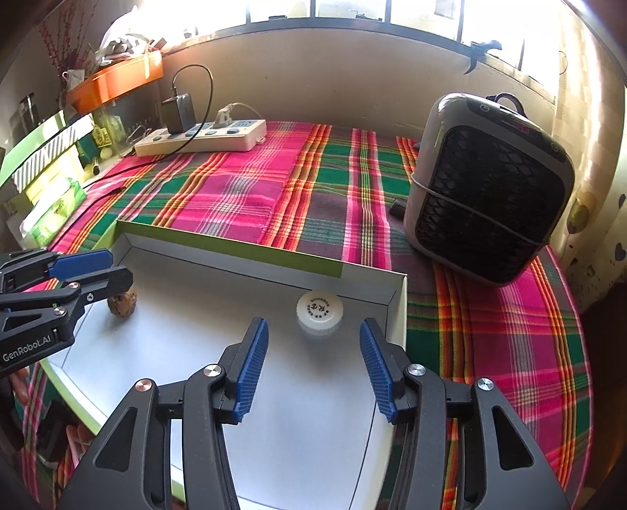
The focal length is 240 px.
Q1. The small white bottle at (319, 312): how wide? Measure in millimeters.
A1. 26mm.

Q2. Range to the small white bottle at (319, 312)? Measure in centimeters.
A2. 13.4cm.

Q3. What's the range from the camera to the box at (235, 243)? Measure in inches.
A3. 5.8in.

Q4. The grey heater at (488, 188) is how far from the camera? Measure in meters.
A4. 0.117m.

